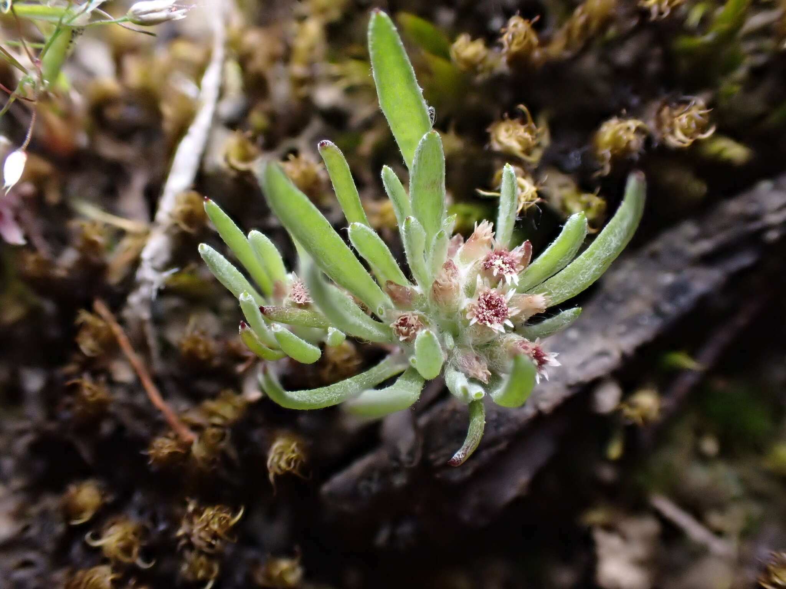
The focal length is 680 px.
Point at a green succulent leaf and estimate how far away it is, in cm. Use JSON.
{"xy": [397, 86], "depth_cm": 3.7}
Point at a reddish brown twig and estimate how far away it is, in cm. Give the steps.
Location: (143, 374)
Edges: (96, 300), (189, 443)
Apparent size = √((189 - 96)² + (443 - 300)²) = 171 px
Actual size ≈ 1.2 cm
Depth = focal length × actual size / apparent size = 680 × 1.2 / 171 = 4.8 cm
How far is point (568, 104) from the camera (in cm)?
4.8
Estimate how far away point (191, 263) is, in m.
0.049
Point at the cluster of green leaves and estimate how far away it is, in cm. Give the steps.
Location: (391, 284)
Edges: (203, 256), (590, 284)
Apparent size = √((590 - 203)² + (284 - 256)²) = 388 px
Actual size ≈ 2.1 cm
Depth = focal length × actual size / apparent size = 680 × 2.1 / 388 = 3.7 cm
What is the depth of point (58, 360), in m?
0.050
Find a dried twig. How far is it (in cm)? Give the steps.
Location: (176, 186)
Edges: (136, 323), (223, 12)
Apparent size = √((223 - 136)² + (323 - 12)²) = 323 px
Actual size ≈ 2.4 cm
Depth = focal length × actual size / apparent size = 680 × 2.4 / 323 = 5.1 cm
